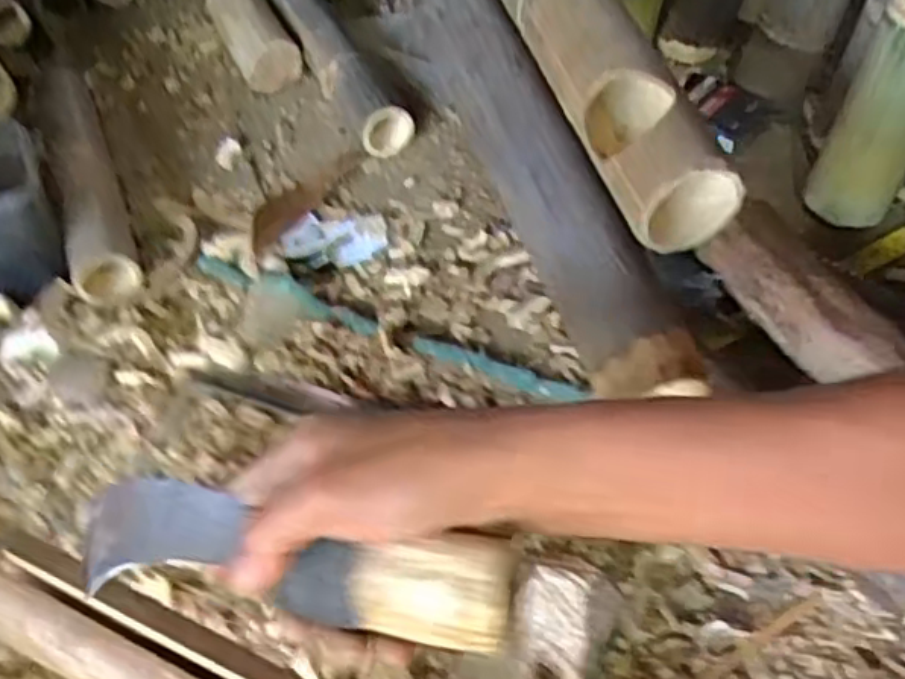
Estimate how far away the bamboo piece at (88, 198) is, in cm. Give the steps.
Opposite edges: (56, 64), (113, 303)
Physical size ≈ 23.0 cm
Apparent size = √((113 - 56)² + (303 - 64)²) = 246 px
Focal length ≈ 910 px
Distance from the camera = focal length × physical size / apparent size = 910 × 23.0 / 246 = 85.1 cm
